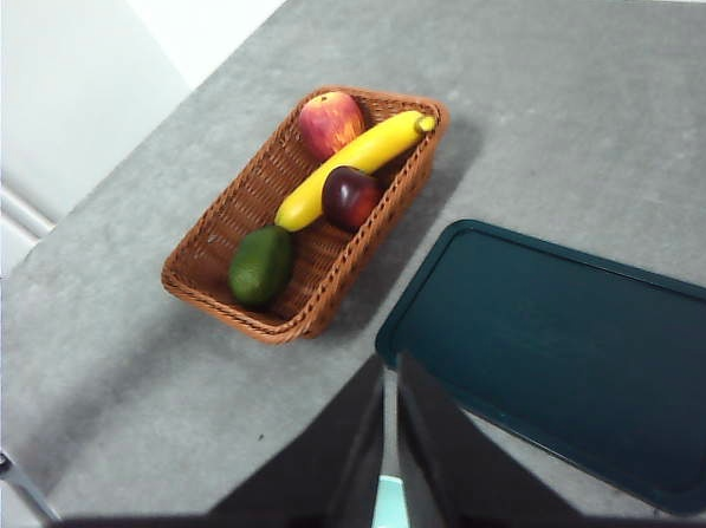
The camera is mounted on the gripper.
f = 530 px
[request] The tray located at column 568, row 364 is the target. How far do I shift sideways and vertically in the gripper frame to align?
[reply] right by 13.6 centimeters, down by 16.0 centimeters
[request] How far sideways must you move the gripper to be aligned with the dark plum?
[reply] left by 3.3 centimeters
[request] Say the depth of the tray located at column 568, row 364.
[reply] 40.5 centimeters
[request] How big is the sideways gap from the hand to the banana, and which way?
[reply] left by 3.2 centimeters
